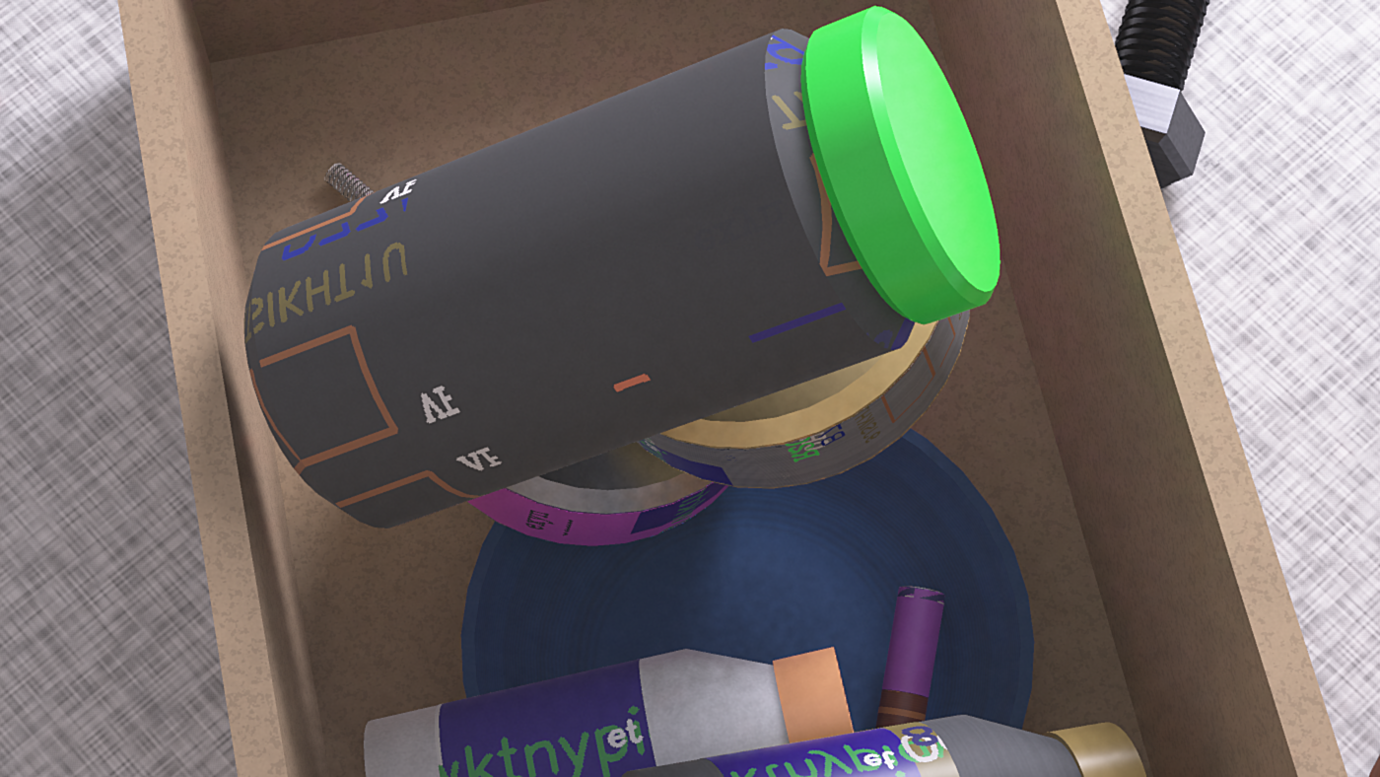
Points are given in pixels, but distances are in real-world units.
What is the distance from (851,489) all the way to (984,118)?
98mm

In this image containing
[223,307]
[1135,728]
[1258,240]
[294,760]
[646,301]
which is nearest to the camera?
[646,301]

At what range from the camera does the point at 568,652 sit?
0.660m

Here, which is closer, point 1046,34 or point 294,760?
point 294,760

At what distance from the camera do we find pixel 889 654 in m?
0.643

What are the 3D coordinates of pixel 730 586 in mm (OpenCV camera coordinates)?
(9, 46, 669)

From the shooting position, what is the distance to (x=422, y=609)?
671 millimetres

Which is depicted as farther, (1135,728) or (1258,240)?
(1258,240)

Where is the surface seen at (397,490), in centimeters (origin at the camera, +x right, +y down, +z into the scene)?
(-5.6, 2.0, 55.4)

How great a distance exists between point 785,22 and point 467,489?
0.222 meters

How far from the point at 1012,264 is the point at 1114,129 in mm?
111

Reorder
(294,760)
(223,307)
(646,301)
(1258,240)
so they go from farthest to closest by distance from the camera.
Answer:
(1258,240), (223,307), (294,760), (646,301)

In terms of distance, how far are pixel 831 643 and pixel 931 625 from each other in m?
0.031

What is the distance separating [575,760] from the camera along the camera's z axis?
23.02 inches

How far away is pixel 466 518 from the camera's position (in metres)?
0.680

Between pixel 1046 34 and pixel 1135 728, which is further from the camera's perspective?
pixel 1135 728

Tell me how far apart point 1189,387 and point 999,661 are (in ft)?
0.346

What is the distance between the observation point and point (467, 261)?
532 mm

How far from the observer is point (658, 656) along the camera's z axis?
603mm

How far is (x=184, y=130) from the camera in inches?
23.44

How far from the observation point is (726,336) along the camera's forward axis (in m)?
0.522

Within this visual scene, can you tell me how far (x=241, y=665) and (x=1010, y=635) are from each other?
187 mm

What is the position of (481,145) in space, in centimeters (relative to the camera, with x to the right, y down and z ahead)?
(-5.2, -6.1, 72.1)
